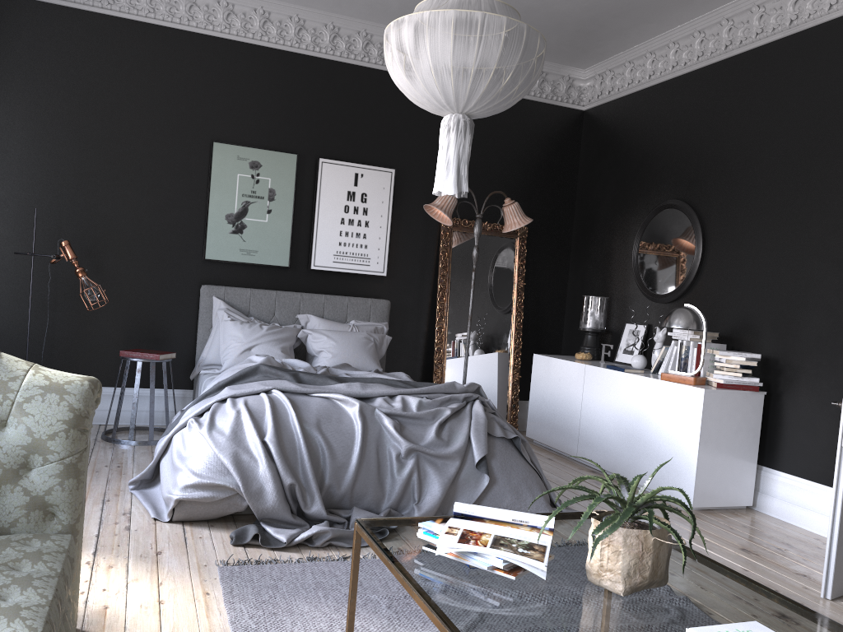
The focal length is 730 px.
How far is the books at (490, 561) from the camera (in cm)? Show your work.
Endpoints: (422, 549), (545, 578)
Physical span ~ 38.7 cm
Span in the image = sqrt((545 - 422)**2 + (578 - 549)**2) = 126 px
Distance = focal length * physical span / span in the image = 730 * 38.7 / 126 = 224.2 cm
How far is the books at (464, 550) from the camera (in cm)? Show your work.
Endpoints: (418, 529), (512, 559)
Physical span ~ 30.9 cm
Span in the image = sqrt((512 - 418)**2 + (559 - 529)**2) = 99 px
Distance = focal length * physical span / span in the image = 730 * 30.9 / 99 = 227.8 cm
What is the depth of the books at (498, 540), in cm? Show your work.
Endpoints: (445, 523), (550, 550)
Physical span ~ 32.6 cm
Span in the image = sqrt((550 - 445)**2 + (550 - 523)**2) = 108 px
Distance = focal length * physical span / span in the image = 730 * 32.6 / 108 = 220.4 cm
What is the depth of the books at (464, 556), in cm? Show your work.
Endpoints: (424, 545), (512, 569)
Physical span ~ 28.1 cm
Span in the image = sqrt((512 - 424)**2 + (569 - 545)**2) = 91 px
Distance = focal length * physical span / span in the image = 730 * 28.1 / 91 = 225.4 cm
